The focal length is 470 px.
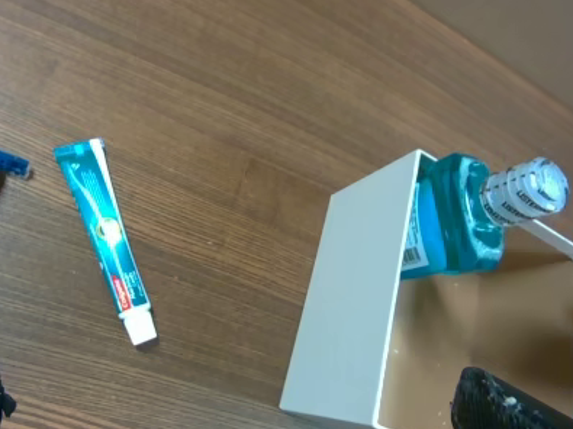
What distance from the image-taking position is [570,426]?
0.072m

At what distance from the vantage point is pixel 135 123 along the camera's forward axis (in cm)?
34.5

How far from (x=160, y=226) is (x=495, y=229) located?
0.218m

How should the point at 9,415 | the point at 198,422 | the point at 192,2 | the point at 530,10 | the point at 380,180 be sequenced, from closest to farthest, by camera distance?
the point at 9,415 → the point at 198,422 → the point at 380,180 → the point at 192,2 → the point at 530,10

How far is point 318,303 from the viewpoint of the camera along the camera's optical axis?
1.167 feet

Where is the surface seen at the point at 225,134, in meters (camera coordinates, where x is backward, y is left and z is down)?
(-0.383, 0.051, -0.066)

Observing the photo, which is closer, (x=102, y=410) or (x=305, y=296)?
(x=102, y=410)

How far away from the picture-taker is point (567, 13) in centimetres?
54.3

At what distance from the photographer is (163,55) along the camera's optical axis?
374 millimetres

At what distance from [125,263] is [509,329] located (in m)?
0.333

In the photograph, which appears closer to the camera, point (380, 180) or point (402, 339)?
point (380, 180)

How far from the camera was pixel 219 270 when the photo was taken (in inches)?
13.62

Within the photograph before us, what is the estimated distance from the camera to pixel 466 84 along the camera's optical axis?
56.6 cm

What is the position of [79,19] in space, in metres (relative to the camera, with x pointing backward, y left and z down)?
(-0.345, 0.159, -0.150)

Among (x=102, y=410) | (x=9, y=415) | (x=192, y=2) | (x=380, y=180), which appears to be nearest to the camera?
(x=9, y=415)

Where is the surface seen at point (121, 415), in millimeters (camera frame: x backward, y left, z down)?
(-284, 104, 127)

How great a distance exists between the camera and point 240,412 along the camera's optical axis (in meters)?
0.324

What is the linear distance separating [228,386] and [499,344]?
250 millimetres

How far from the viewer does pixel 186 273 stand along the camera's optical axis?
1.089 ft

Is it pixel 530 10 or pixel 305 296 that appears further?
pixel 530 10

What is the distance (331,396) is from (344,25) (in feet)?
1.200

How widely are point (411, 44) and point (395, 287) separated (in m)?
0.347

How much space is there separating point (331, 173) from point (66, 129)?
225 millimetres
